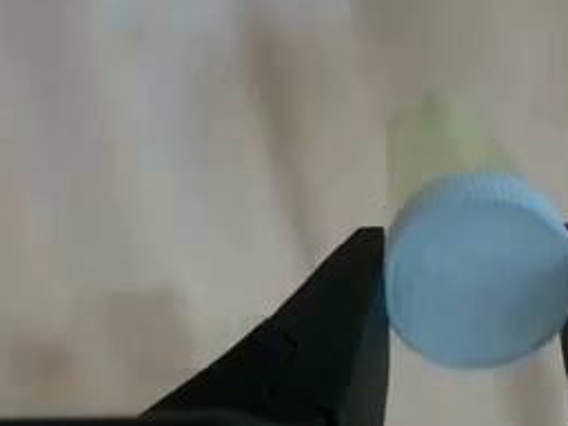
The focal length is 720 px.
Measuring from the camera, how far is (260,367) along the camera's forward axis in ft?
0.22

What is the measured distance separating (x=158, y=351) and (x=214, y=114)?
0.09 meters

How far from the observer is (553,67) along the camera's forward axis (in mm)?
236

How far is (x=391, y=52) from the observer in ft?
0.78

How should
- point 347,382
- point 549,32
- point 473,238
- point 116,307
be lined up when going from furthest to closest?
point 116,307 → point 549,32 → point 473,238 → point 347,382

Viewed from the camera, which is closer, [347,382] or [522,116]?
[347,382]

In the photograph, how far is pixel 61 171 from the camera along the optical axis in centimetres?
25.9

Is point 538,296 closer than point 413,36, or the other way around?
point 538,296

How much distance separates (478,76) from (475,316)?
0.533 feet

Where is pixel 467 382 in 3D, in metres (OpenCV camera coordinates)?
(0.070, 0.065, 0.274)

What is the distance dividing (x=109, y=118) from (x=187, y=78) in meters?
0.03

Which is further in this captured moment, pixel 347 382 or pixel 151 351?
pixel 151 351

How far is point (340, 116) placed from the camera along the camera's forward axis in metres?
0.25

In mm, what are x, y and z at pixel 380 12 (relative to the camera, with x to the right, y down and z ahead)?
(32, -67, 235)

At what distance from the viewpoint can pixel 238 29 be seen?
24.0 centimetres

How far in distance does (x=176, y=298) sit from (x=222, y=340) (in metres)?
0.02

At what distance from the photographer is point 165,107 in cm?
25.0

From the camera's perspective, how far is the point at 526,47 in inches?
9.23

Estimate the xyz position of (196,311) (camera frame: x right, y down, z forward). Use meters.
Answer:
(-0.029, 0.034, 0.272)

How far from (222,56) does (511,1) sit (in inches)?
3.88

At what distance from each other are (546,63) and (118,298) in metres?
0.17

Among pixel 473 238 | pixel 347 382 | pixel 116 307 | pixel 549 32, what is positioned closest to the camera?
pixel 347 382

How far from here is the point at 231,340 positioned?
0.900 feet
